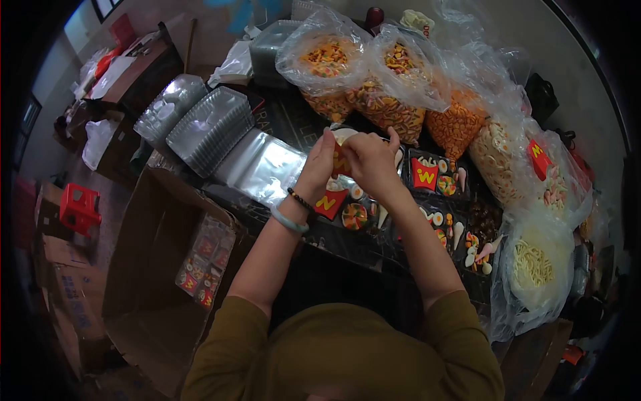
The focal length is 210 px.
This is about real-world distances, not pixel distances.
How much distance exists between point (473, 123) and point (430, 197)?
245 mm

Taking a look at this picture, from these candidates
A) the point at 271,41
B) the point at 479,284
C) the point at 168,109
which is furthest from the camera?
the point at 271,41

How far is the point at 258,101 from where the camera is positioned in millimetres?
544

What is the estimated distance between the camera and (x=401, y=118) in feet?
1.421

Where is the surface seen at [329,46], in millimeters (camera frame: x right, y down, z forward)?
(14, -423, 434)

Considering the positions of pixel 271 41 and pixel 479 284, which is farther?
pixel 271 41

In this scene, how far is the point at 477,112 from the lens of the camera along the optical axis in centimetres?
38.1

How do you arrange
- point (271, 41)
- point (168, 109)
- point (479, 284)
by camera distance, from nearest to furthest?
point (168, 109)
point (479, 284)
point (271, 41)

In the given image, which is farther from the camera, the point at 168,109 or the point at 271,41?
the point at 271,41

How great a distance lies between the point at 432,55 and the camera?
13.34 inches

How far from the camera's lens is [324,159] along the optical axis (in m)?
0.312

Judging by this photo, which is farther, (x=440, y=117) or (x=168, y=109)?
(x=440, y=117)

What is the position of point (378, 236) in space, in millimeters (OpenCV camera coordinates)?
(119, 73, 435)

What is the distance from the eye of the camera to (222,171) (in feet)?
1.510

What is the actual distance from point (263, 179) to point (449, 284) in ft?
1.449

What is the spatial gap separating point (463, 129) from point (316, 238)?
0.469m

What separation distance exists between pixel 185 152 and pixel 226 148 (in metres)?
0.106

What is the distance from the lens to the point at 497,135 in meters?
0.356

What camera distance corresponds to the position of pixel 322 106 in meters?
0.484

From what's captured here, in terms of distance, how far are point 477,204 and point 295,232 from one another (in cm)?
47.9

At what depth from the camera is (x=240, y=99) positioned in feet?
1.352

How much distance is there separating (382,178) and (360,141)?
67 mm

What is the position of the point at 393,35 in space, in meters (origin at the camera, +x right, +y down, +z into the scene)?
(0.163, -0.396, 0.340)
